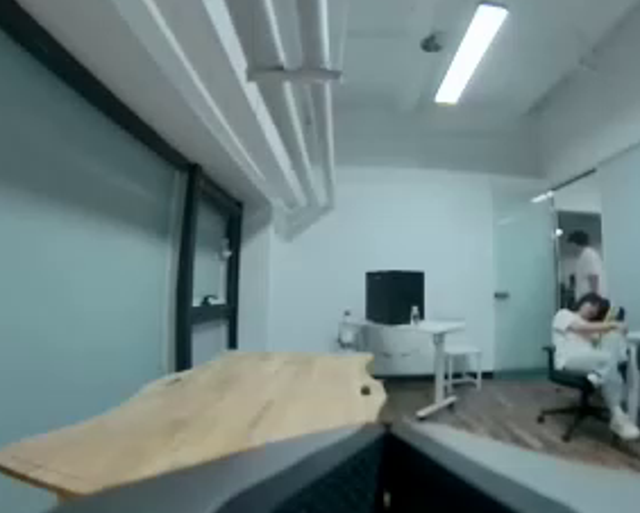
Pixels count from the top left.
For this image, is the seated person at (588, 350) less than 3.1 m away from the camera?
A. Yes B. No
A. Yes
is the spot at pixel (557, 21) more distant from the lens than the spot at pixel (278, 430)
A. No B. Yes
B. Yes
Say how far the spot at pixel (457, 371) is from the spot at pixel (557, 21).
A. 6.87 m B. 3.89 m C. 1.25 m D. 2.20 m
B. 3.89 m
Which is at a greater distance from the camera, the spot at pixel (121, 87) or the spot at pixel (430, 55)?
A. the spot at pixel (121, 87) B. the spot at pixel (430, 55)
B. the spot at pixel (430, 55)
